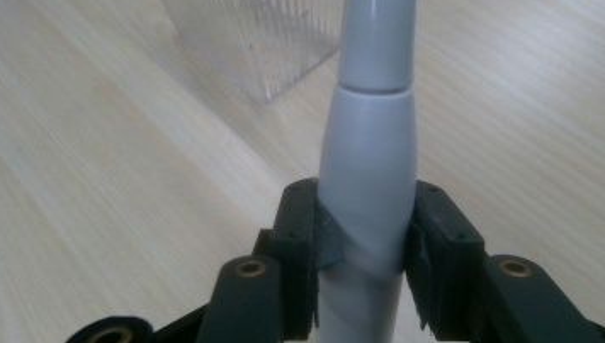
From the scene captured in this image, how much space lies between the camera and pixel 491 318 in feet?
0.199

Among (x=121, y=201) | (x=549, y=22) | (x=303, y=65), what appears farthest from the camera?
(x=549, y=22)

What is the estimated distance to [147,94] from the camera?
0.261 m

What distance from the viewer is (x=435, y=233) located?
7.6cm

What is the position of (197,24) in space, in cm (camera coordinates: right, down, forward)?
(-6.3, -9.0, 23.3)

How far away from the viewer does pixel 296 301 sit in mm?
73

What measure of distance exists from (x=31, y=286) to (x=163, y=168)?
0.092m

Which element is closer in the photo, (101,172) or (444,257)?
(444,257)

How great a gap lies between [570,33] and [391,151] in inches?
11.22

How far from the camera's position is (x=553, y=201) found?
0.684 ft

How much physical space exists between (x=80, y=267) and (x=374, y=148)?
197mm

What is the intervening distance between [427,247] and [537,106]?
216 millimetres

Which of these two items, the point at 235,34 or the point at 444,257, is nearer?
the point at 444,257

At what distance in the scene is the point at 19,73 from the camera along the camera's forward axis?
0.276 meters

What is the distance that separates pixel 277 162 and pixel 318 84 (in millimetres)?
66

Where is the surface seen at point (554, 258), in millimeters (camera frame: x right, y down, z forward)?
(139, 48, 193)

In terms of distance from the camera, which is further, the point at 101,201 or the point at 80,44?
the point at 80,44

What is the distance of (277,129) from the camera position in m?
0.242

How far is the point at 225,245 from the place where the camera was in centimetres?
20.8

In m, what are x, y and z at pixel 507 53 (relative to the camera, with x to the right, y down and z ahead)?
(0.150, -0.087, 0.263)

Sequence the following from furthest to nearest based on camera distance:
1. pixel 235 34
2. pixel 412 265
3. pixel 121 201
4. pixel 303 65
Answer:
pixel 303 65 > pixel 121 201 > pixel 235 34 > pixel 412 265

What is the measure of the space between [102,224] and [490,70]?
272mm

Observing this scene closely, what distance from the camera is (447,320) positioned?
73mm
